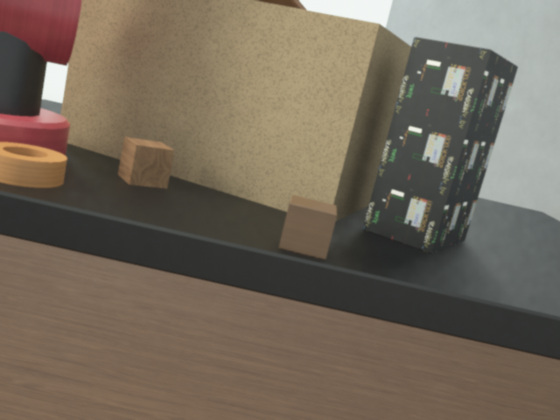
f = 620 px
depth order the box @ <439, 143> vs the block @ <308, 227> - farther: The box
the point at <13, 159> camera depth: 42.3 cm
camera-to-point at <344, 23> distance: 51.1 cm
